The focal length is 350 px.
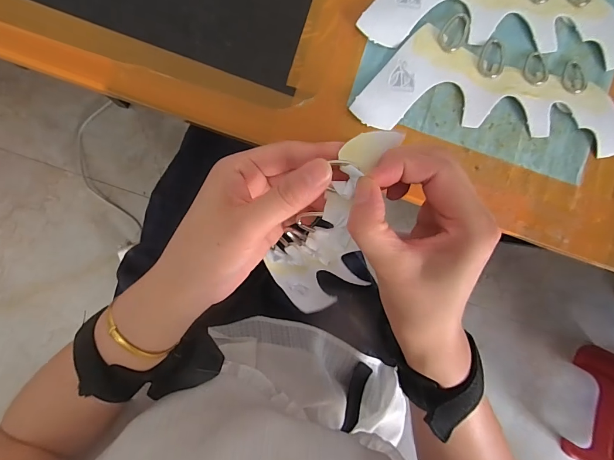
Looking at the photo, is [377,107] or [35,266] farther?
[35,266]

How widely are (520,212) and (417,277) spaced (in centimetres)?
16.3

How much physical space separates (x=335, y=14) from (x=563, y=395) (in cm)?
138.2

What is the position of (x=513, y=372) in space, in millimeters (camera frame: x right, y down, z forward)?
(622, 431, 1179)

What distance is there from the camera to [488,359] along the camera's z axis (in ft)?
3.97

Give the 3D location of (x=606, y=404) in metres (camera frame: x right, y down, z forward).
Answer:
(0.819, 0.477, 1.102)

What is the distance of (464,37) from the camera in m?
0.28

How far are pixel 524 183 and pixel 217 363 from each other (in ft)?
0.95

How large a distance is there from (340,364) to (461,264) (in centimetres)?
26.3

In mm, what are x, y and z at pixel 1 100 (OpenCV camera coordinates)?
(-830, -351, 851)

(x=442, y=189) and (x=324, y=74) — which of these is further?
(x=324, y=74)

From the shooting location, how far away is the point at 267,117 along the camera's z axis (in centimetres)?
26.4

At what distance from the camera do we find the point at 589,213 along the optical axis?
31.2cm

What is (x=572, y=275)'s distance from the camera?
3.652ft

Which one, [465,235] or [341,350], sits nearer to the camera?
[465,235]

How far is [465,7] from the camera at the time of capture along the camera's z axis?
28.2cm

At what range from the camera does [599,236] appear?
316 mm

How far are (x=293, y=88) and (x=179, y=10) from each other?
0.349 feet

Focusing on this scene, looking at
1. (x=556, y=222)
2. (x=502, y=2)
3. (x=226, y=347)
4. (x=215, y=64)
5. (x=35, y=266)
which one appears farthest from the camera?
(x=35, y=266)

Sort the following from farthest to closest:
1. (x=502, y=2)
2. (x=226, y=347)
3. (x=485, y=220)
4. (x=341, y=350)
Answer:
1. (x=341, y=350)
2. (x=226, y=347)
3. (x=502, y=2)
4. (x=485, y=220)

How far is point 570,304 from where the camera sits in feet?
3.76

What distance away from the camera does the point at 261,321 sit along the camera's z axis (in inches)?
15.58

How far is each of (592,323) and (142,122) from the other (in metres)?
1.45
